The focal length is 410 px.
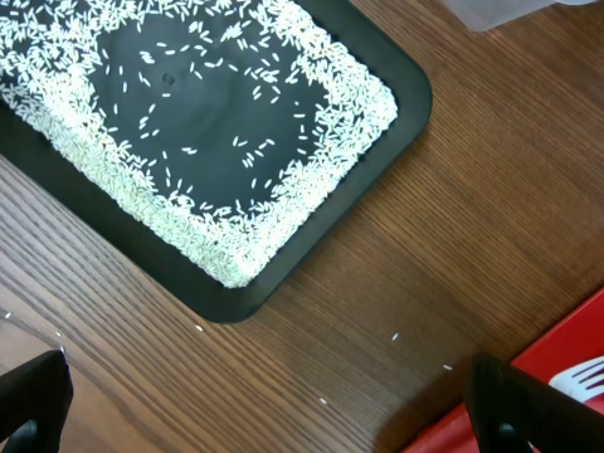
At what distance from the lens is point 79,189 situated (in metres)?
0.257

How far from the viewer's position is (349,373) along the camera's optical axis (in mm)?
298

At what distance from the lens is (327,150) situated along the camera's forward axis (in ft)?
0.849

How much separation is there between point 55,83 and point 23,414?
0.242m

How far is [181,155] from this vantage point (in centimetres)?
26.0

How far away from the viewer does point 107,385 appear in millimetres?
303

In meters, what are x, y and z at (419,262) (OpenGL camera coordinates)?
(0.078, -0.024, -0.279)

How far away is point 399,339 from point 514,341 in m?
0.078

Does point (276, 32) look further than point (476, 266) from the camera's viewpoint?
No

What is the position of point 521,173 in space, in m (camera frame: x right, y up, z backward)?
(0.137, 0.034, -0.266)

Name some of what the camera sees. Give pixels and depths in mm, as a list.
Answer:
- counter (244,365): 297 mm

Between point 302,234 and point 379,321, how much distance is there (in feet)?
0.274

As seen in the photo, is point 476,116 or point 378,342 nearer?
point 476,116

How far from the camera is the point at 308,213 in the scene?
267mm

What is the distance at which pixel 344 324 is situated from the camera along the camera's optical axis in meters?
0.289

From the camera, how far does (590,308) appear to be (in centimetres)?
28.1

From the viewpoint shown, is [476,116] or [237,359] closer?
[476,116]

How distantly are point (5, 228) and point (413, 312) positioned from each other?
11.58 inches
